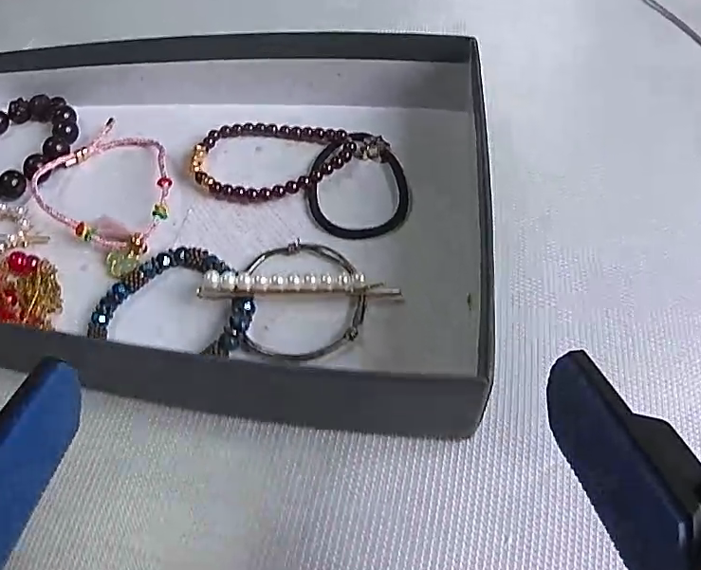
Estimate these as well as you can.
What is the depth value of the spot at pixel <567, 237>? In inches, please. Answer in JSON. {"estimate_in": 8.7}
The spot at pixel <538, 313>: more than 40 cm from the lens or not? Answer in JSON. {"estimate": false}
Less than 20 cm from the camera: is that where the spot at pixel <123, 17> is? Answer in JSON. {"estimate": false}
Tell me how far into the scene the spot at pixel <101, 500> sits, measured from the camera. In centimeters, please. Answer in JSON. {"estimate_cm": 16.6}
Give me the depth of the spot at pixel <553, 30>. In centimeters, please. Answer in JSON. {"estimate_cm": 31.9}
